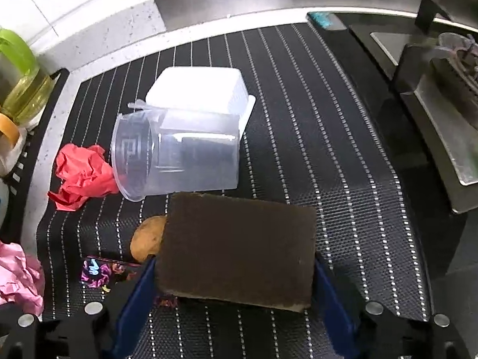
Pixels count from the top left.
I'm about to grab the brown sponge block at pixel 235,250. How wide is it?
1. 1.8 in 2. 0.9 in
1.

I need the length of the brown sponge block at pixel 235,250.
1. 1.5 in 2. 2.7 in
2.

